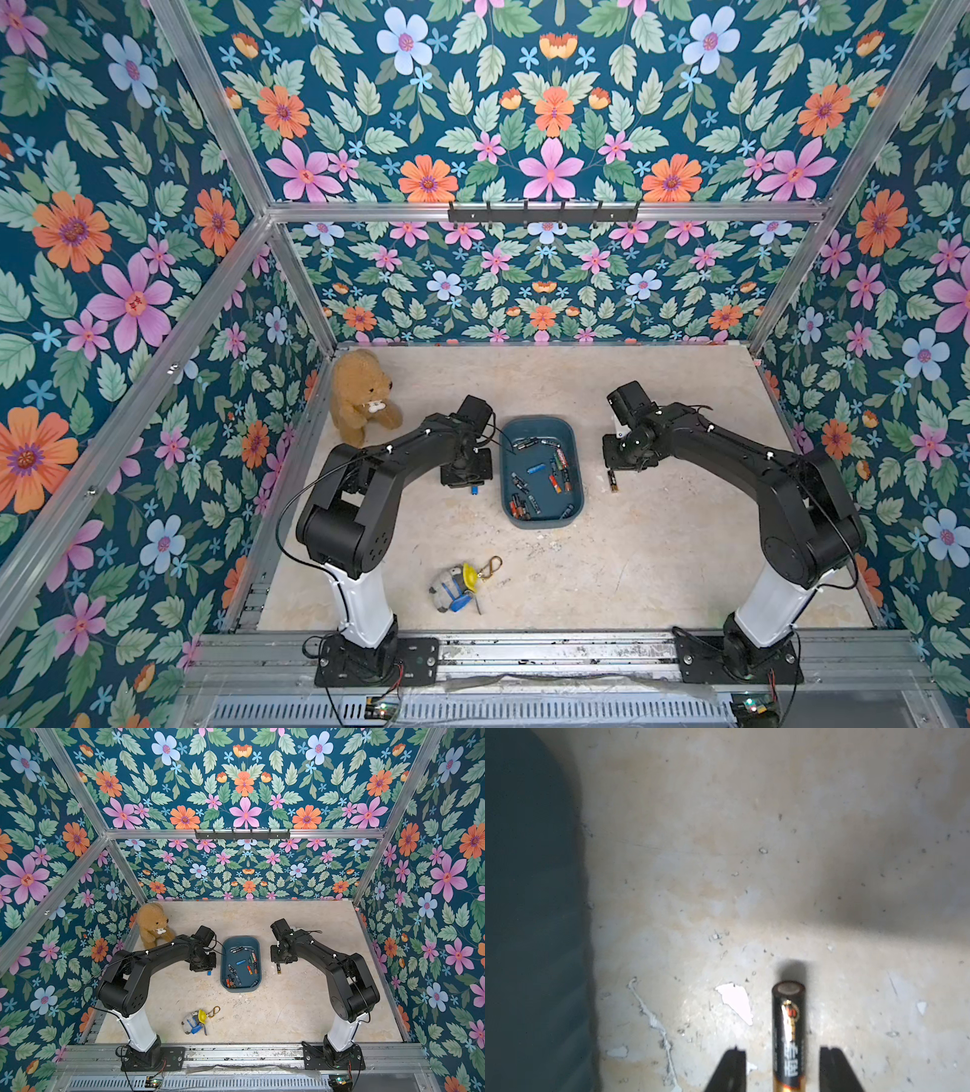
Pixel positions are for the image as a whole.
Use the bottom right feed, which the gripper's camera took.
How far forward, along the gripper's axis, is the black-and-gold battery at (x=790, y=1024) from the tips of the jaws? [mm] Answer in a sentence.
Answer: The along-axis distance from the fingertips to the black-and-gold battery at (x=790, y=1024) works out to 32 millimeters.
